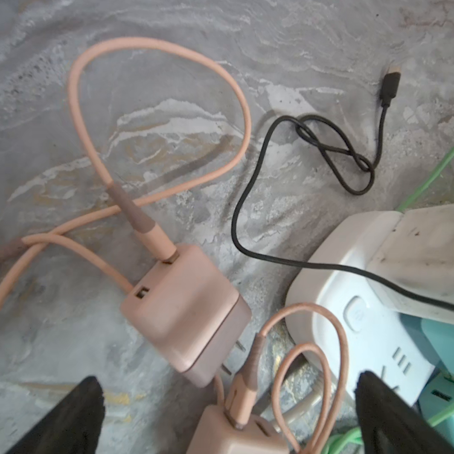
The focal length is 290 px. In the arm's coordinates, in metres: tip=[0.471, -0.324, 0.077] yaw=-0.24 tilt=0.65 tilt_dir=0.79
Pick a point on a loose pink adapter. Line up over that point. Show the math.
Loose pink adapter: at (181, 312)
Spot straight below the gripper: (201, 356)
Error right in the picture ≈ -0.008 m
Error up in the picture ≈ 0.018 m
Picture right, in the arm's axes = (cos(yaw), sin(yaw)) = (cos(-0.24), sin(-0.24)) = (0.971, -0.238)
Picture up, in the arm's axes = (-sin(yaw), cos(yaw)) = (0.238, 0.971)
Move = error right × picture right + error up × picture up = -0.008 × (0.971, -0.238) + 0.018 × (0.238, 0.971) = (-0.003, 0.019) m
New position = tip + move = (0.471, -0.324) + (-0.003, 0.019) = (0.468, -0.305) m
Length of the move = √((-0.003)² + 0.019²) = 0.019 m
Lined up before the move (within 0.02 m)? 0.019 < 0.02, so yes
